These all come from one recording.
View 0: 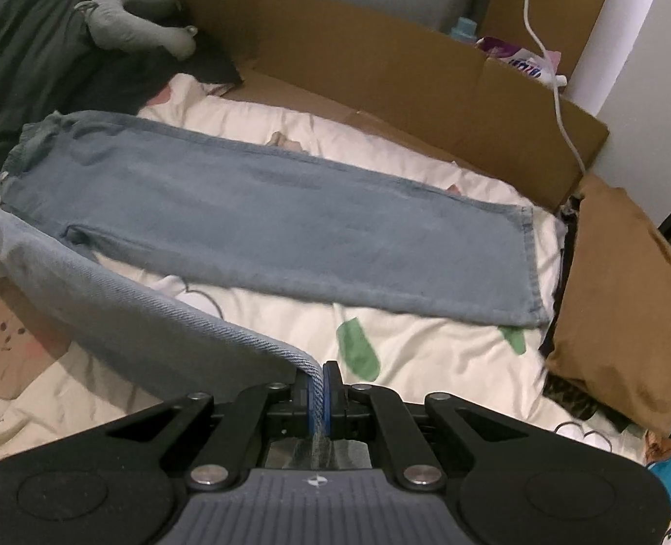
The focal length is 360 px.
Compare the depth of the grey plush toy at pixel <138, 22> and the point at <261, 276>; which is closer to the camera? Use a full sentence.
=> Of the grey plush toy at pixel <138, 22> and the point at <261, 276>, the camera is closer to the point at <261, 276>.
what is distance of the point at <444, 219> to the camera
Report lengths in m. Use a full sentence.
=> From the look of it, the point at <444, 219> is 0.490 m from the camera.
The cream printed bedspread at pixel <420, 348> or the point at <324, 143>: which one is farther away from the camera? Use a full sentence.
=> Of the cream printed bedspread at pixel <420, 348> and the point at <324, 143>, the more remote from the camera is the point at <324, 143>.
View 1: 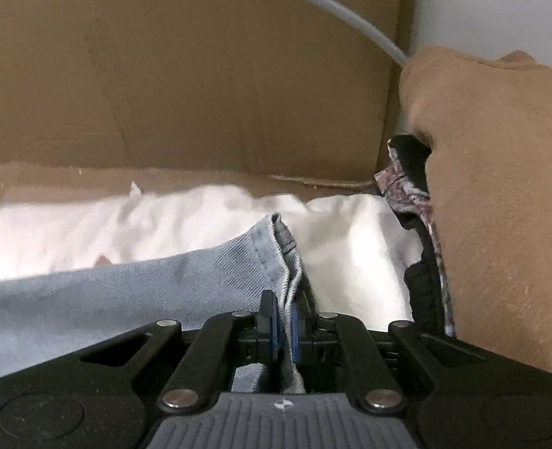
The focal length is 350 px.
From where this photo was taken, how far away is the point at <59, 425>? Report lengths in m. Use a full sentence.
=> Looking through the camera, the point at <59, 425> is about 0.043 m away.
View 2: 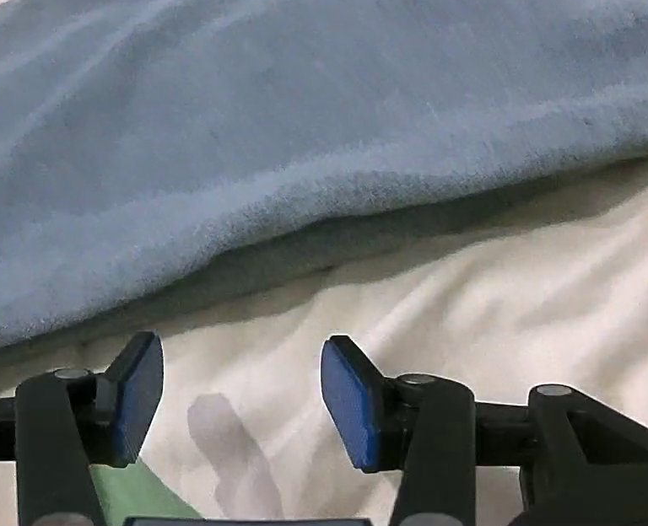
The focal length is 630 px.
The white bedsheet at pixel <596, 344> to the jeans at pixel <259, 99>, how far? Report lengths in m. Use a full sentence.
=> A string stretched from the white bedsheet at pixel <596, 344> to the jeans at pixel <259, 99> would measure 0.151 m.
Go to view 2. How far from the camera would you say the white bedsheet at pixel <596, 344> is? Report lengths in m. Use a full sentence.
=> The image puts the white bedsheet at pixel <596, 344> at a depth of 0.166 m.
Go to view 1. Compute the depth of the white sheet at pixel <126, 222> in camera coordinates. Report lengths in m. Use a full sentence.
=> Along the camera's viewing axis, the white sheet at pixel <126, 222> is 0.243 m out.
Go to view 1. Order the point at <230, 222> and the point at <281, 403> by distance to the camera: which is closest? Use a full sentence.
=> For the point at <230, 222> versus the point at <281, 403>, closer to the camera is the point at <281, 403>.
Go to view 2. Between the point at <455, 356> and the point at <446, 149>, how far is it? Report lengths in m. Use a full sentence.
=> The straight-line distance between the point at <446, 149> and the point at <455, 356> is 0.064 m.
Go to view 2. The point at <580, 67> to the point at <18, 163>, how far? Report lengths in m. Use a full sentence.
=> The actual distance between the point at <580, 67> and the point at <18, 163> is close to 0.229 m.
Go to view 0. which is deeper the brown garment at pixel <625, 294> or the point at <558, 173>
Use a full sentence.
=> Ranking the brown garment at pixel <625, 294> and the point at <558, 173> by depth, the farther comes out as the point at <558, 173>.
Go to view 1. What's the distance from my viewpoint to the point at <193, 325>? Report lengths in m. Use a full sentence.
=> The camera sees the point at <193, 325> at a depth of 0.162 m.
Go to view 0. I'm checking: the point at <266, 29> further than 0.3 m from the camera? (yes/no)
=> Yes.
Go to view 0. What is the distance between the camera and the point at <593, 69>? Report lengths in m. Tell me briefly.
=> The depth of the point at <593, 69> is 0.471 m.
